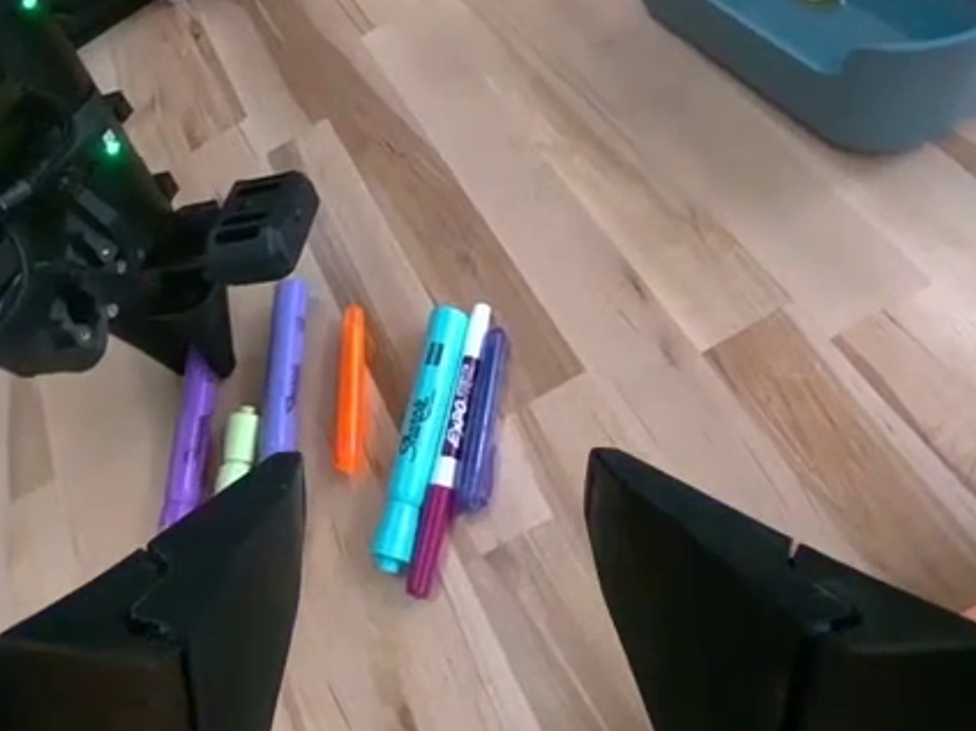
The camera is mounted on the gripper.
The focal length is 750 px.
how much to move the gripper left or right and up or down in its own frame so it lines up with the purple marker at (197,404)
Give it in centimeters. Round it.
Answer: 10 cm left, 10 cm down
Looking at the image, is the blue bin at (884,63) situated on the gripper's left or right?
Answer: right
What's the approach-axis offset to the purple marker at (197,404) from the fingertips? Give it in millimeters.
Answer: 248 mm
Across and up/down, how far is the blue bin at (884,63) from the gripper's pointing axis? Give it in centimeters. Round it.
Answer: 17 cm right, 6 cm up
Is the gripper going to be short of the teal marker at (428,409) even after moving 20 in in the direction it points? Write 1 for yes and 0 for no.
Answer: 0
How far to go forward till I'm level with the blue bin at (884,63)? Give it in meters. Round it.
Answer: 0.19 m
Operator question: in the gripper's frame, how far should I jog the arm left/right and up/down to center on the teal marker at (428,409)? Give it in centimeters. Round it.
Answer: 1 cm right, 8 cm down
